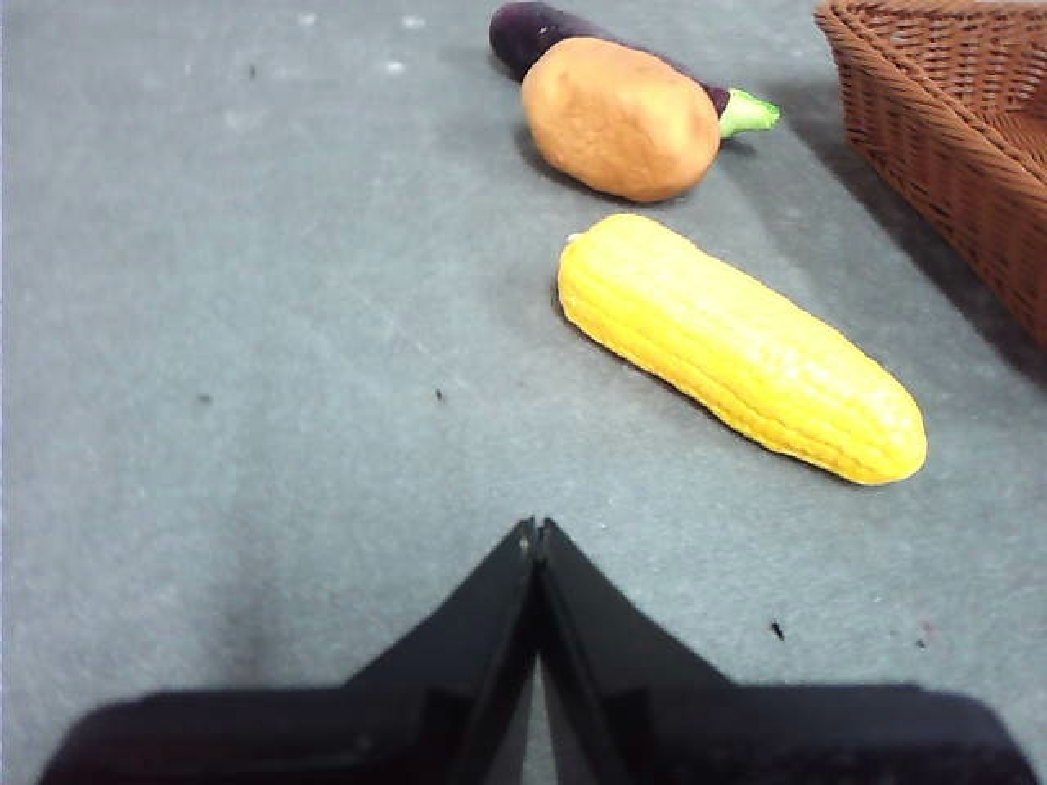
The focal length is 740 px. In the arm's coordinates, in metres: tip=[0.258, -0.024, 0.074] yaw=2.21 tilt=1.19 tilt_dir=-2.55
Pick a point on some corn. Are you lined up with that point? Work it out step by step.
Corn: at (736, 349)
Where the gripper would land if lowered vertically: (506, 710)
Offset right in the picture: about 0.067 m
Offset up in the picture: about 0.101 m
Picture right, in the arm's axes = (cos(yaw), sin(yaw)) = (cos(2.21), sin(2.21)) = (-0.597, 0.803)
Picture up, in the arm's axes = (-sin(yaw), cos(yaw)) = (-0.803, -0.597)
Move = offset right * picture right + offset up * picture up = 0.067 * (-0.597, 0.803) + 0.101 * (-0.803, -0.597) = (-0.121, -0.006) m
Goal = tip + move = (0.258, -0.024) + (-0.121, -0.006) = (0.137, -0.030) m
Distance to move = sqrt((-0.121)^2 + (-0.006)^2) = 0.121 m
Lined up (within 0.02 m)? 0.121 >= 0.02, so no
